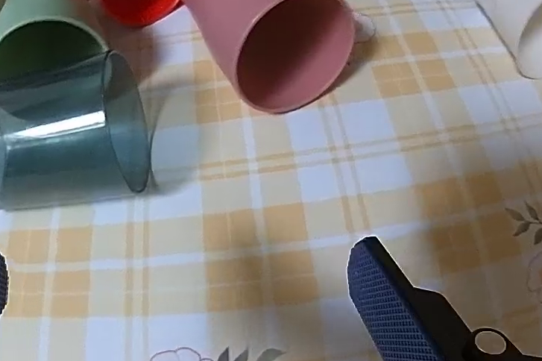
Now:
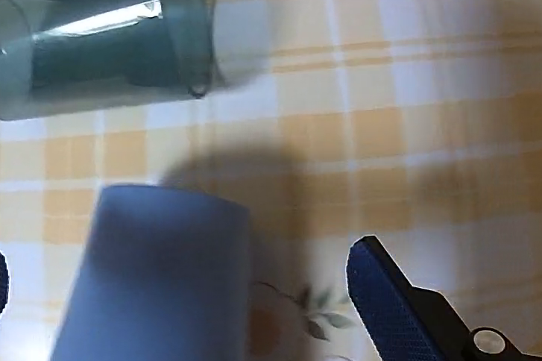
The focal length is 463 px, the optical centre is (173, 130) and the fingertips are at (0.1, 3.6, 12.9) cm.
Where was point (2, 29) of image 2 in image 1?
out of view
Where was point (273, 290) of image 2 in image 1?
[195, 355]
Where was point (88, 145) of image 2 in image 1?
[44, 236]
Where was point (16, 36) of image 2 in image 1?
out of view
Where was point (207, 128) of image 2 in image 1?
[142, 225]
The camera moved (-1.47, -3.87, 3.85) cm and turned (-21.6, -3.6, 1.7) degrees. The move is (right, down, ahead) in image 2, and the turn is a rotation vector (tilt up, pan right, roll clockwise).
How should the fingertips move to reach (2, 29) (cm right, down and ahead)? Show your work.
Match in image 1: out of view, so can't triangulate
Depth by eye ≈ 15.7 cm
Right of the camera ≈ -6.2 cm
Down from the camera ≈ -3.7 cm
Offset = (right, down, depth) - fingertips = (-6.2, -3.7, 15.7) - (0.1, 3.6, 12.9) = (-6.3, -7.3, 2.8) cm
Would closing now pinch that exact spot? no
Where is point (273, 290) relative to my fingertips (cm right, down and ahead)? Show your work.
Match in image 1: (195, 355)
Lens distortion: too large to triangulate
Depth by eye ≈ 16.8 cm
Right of the camera ≈ 3.8 cm
Down from the camera ≈ 6.2 cm
Offset = (right, down, depth) - fingertips = (3.8, 6.2, 16.8) - (0.1, 3.6, 12.9) = (3.7, 2.6, 3.9) cm
Would closing now pinch that exact spot? no
